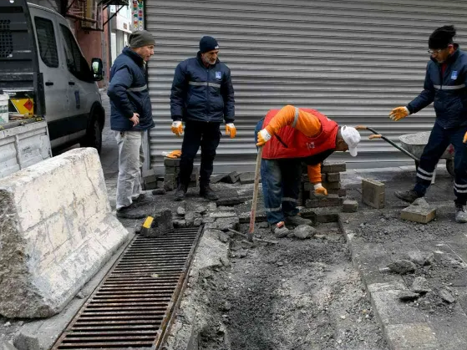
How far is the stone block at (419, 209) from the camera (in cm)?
515.2
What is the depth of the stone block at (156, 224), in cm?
487.1
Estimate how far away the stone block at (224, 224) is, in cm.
510.9
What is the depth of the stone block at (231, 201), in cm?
579.3
